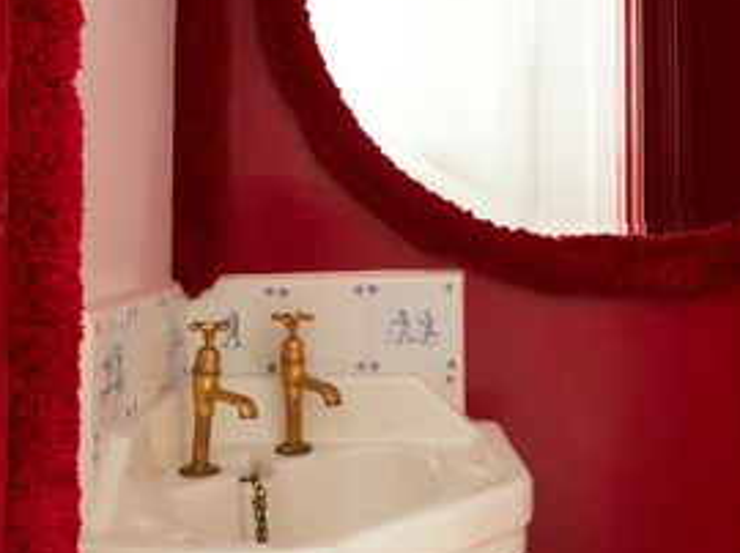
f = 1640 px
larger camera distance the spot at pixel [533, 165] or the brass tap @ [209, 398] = spot at pixel [533, 165]
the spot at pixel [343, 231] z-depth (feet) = 6
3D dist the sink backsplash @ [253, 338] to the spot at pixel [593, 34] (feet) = 2
